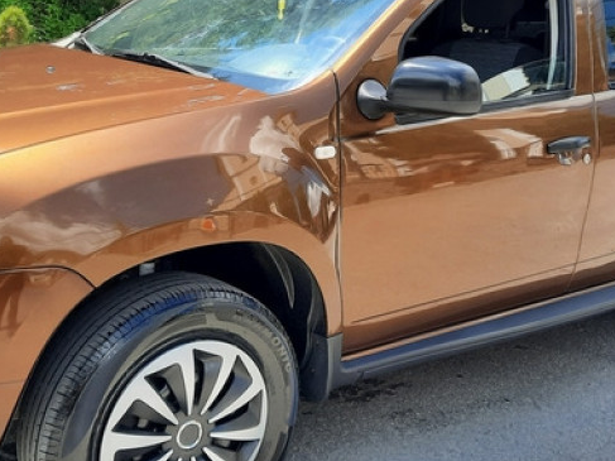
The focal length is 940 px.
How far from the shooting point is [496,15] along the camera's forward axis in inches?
148

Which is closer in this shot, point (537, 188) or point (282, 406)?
point (282, 406)

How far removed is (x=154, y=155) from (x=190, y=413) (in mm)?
727

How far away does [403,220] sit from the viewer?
302 cm

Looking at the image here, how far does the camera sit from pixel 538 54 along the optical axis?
3.50 meters

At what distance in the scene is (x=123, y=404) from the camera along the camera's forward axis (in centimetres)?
248

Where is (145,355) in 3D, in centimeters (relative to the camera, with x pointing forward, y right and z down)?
(248, -43, 33)

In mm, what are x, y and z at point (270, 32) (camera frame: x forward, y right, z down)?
(3174, -126, -682)

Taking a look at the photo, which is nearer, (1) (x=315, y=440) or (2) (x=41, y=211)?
(2) (x=41, y=211)

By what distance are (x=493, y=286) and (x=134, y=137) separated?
1540mm

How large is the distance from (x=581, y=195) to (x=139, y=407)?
6.15 ft

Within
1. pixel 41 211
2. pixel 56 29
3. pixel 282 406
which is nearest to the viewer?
pixel 41 211

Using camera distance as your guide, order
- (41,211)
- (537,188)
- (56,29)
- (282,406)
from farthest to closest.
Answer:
(56,29) → (537,188) → (282,406) → (41,211)

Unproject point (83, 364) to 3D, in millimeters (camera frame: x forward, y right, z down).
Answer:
(2383, -566, 337)

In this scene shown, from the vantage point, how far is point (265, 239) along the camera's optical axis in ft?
8.75

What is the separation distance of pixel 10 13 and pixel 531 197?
1057 centimetres

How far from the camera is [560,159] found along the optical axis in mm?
3401

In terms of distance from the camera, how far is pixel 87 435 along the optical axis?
242 centimetres

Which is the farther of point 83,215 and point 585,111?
point 585,111

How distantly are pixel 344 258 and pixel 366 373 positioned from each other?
1.42 feet

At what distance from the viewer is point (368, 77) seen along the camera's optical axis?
2.91 m

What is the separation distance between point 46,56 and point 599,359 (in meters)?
2.75

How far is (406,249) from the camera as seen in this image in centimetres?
306
